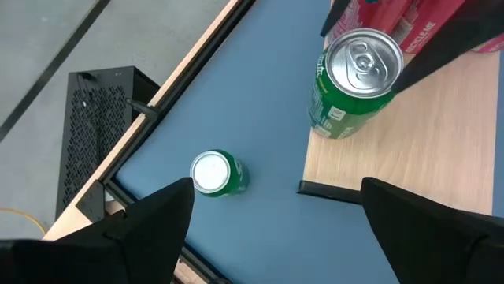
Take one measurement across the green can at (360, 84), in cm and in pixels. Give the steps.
Real span ≈ 5.7 cm
Opposite edges: (316, 77), (390, 90)
Span in pixels = √((390 - 316)² + (90 - 77)²) = 75 px
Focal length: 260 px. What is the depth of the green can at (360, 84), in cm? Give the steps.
Depth = focal length · real span / span in pixels = 260 · 5.7 / 75 = 19.8 cm
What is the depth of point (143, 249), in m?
0.068
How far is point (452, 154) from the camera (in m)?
0.301
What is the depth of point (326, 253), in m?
0.428
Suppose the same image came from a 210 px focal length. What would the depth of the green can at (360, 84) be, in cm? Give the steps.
Depth = focal length · real span / span in pixels = 210 · 5.7 / 75 = 16.0 cm
